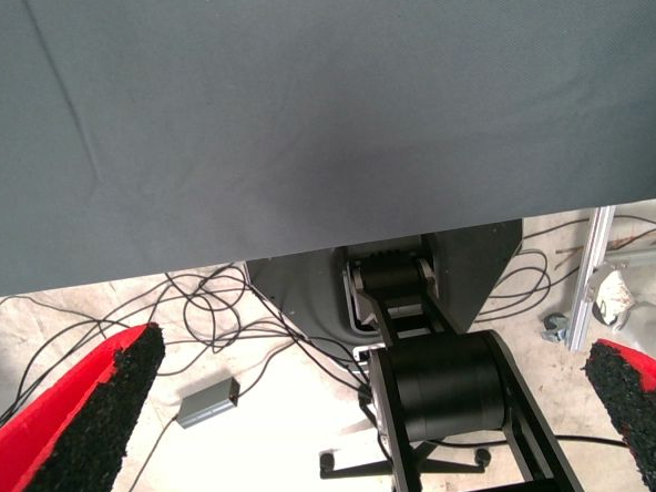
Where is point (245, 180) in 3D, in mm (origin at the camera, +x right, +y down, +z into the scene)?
(-47, -38, 247)

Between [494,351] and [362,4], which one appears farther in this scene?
[494,351]

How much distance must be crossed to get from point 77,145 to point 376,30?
0.550 ft

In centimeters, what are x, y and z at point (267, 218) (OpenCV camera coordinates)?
(-3.6, -1.6, 26.0)

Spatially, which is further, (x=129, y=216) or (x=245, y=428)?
(x=245, y=428)

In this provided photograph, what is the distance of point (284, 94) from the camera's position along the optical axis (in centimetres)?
22.5

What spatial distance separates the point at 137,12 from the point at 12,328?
1.404 meters

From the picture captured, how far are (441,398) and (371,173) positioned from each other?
35.9cm

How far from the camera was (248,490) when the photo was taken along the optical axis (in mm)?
1671

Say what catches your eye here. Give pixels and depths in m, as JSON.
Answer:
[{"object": "small grey box", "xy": [207, 401], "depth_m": 1.404}]

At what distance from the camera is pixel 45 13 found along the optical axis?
200 millimetres

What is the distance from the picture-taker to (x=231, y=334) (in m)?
1.324

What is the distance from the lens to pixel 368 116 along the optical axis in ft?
0.768

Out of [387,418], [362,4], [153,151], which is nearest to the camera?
[362,4]

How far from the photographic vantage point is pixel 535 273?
131.8 cm

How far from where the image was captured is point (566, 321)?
1.373 metres

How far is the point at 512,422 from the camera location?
49.5 centimetres

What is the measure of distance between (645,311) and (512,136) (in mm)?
1379
